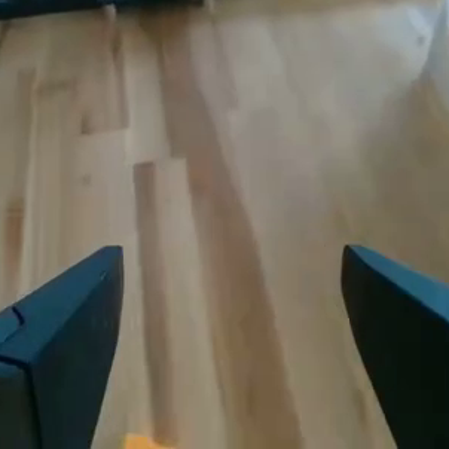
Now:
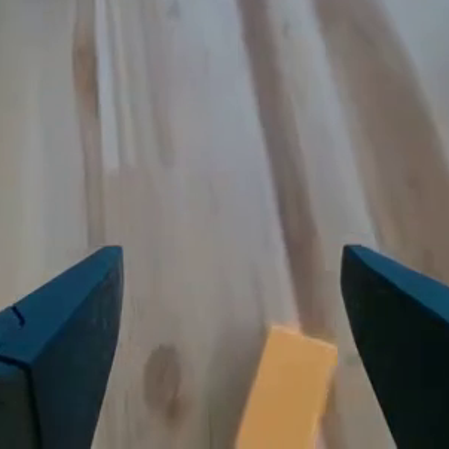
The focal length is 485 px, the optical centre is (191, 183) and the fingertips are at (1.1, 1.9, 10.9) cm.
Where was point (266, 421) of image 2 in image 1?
out of view
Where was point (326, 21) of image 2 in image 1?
[196, 195]
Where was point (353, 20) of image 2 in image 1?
[216, 196]
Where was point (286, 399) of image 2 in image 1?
out of view
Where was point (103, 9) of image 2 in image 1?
[33, 177]
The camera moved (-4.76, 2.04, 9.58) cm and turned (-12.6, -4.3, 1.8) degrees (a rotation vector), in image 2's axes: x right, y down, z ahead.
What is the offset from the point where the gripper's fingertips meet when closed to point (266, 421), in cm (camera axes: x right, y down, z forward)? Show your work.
In image 1: out of view, so can't triangulate
Depth by eye ≈ 19.5 cm
Right of the camera ≈ 3.1 cm
Down from the camera ≈ 9.7 cm
From the fingertips = (right, down, depth) − fingertips = (3.1, 9.7, 19.5) − (1.1, 1.9, 10.9) = (2.0, 7.8, 8.6) cm
Would the fingertips close on that exact spot? no
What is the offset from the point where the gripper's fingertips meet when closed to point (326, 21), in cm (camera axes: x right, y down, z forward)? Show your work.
In image 1: (196, 195)
Lens distortion: small
With the camera's turn undone = (196, 195) rotated by (12.6, 4.3, -1.8) degrees = (232, 86)
Parallax in x = 232 − 326 = -94 px
Pixels from centre = 232 − 191 = 41 px
Depth = (focal length × move right − pixels from centre × move ahead) ÷ parallax = (485 × (-4.76) − 41 × 9.58) ÷ (-94) = (-2308.6 − 392.78) ÷ (-94) = -2701.38 ÷ (-94) = 28.7 cm
Right of the camera = (x − centre x) × depth ÷ focal length = (326 − 191) × 28.7 ÷ 485 = 8.0 cm
Down from the camera = (y − centre y) × depth ÷ focal length = (21 − 183) × 28.7 ÷ 485 = -9.6 cm
From the fingertips = (right, down, depth) − fingertips = (8.0, -9.6, 28.7) − (1.1, 1.9, 10.9) = (6.9, -11.5, 17.8) cm
Would the fingertips close on that exact spot? no
